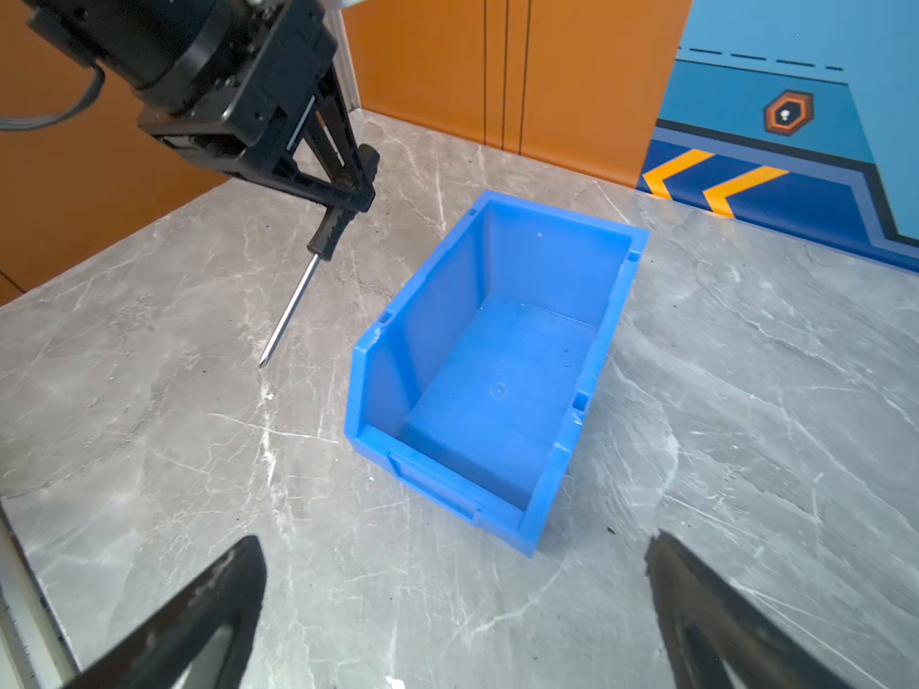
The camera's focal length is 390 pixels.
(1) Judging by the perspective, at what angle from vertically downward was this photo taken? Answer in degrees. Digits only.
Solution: 39
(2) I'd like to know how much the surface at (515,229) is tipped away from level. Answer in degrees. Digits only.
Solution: 87
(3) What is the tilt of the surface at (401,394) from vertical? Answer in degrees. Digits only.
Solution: 1
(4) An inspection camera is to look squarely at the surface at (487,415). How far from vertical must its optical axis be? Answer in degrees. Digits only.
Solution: 0
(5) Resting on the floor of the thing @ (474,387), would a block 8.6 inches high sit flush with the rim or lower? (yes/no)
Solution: no
